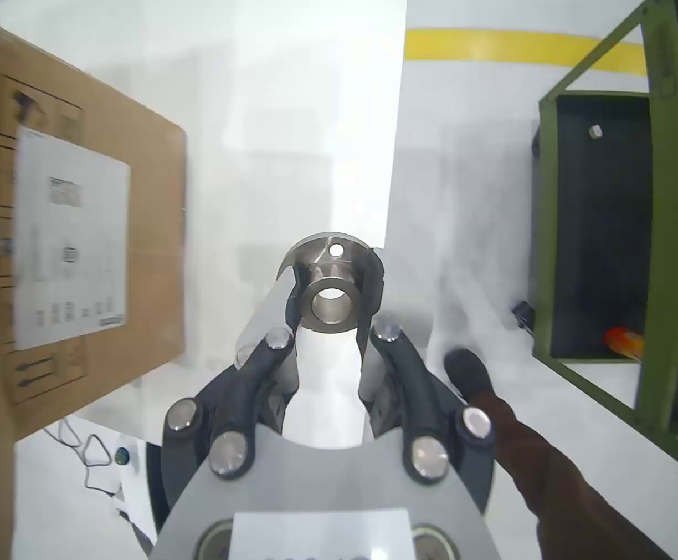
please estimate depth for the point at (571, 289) Looks like 65.7 centimeters.
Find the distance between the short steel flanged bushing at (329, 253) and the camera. That's 12.5 centimeters.
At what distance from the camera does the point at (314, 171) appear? I'd estimate 24.0 centimeters.
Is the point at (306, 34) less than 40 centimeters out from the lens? Yes
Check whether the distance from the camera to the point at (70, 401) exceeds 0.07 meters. Yes
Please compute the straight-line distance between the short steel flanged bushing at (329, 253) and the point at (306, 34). About 23.3 centimeters.
